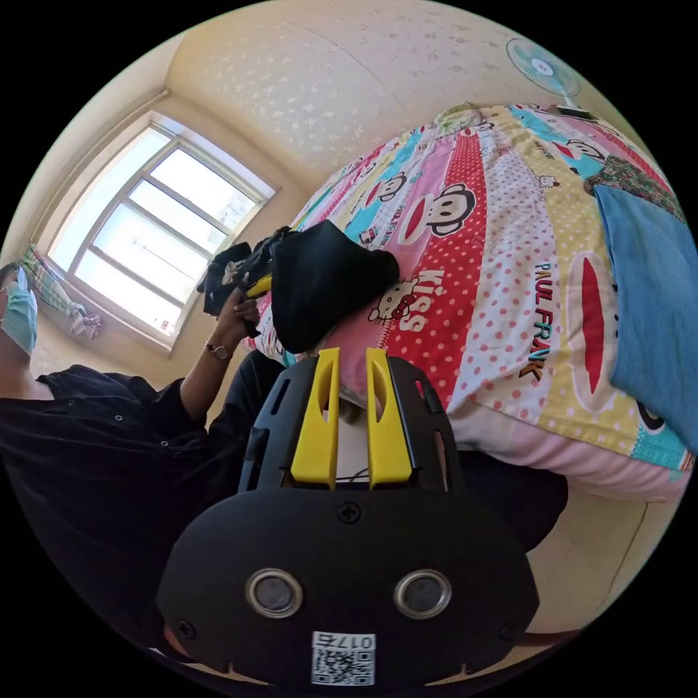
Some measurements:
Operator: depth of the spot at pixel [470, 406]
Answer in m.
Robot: Approximately 0.175 m
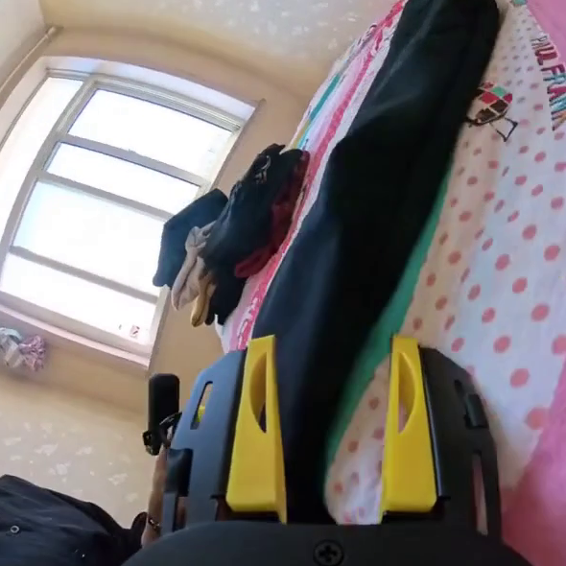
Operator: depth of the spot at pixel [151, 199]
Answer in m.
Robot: Approximately 1.625 m
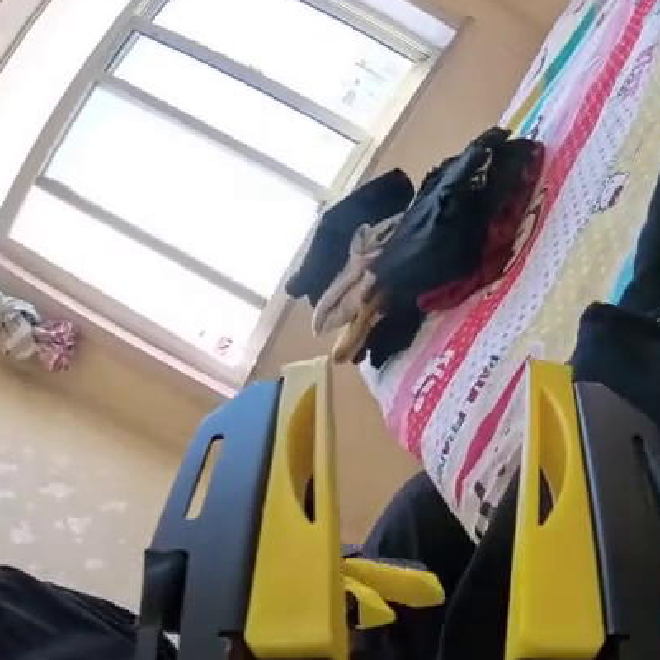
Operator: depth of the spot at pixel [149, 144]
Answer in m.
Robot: Approximately 1.845 m
